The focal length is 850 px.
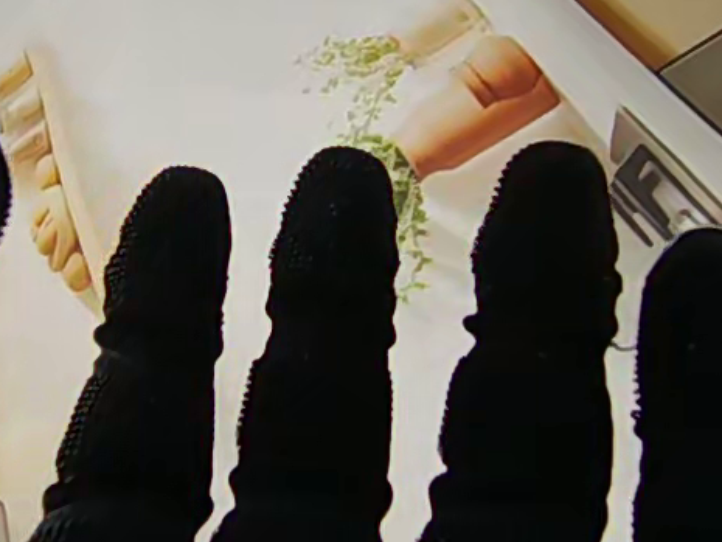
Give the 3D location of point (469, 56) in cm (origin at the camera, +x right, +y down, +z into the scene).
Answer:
(9.4, -18.8, 73.9)

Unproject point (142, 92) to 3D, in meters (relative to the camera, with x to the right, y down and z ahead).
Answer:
(-0.238, -0.194, 0.894)

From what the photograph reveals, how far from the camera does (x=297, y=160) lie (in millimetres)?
769

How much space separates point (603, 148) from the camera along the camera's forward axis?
2.129 feet

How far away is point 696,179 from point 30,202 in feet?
2.167

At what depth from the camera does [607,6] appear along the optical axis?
686mm

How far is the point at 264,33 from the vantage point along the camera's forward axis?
85.7cm

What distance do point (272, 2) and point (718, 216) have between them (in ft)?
1.639

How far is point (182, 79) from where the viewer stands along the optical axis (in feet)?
2.883

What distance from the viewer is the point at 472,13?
2.483 feet

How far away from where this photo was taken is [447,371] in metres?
0.633

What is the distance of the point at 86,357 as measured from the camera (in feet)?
2.555

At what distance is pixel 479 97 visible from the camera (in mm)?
717

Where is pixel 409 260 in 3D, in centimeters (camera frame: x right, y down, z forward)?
(3.7, -1.0, 68.2)
